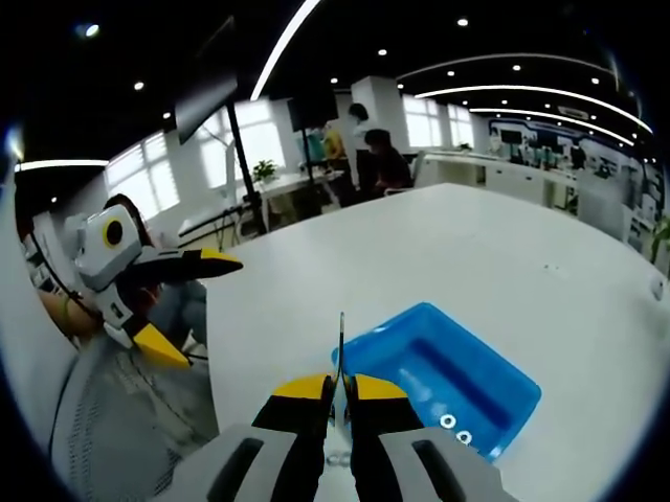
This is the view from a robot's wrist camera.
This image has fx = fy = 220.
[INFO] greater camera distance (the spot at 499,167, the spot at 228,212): spot at 499,167
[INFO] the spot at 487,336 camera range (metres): 0.23
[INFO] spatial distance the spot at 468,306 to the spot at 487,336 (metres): 0.06
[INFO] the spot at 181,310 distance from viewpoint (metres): 0.76
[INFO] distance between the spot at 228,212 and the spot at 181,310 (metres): 0.47
